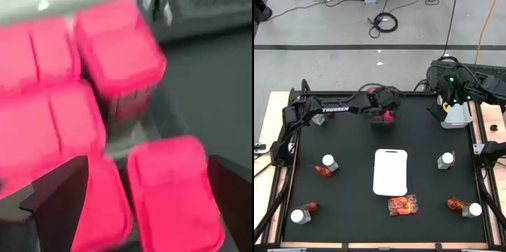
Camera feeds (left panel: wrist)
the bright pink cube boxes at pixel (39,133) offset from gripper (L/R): 2.3 in left
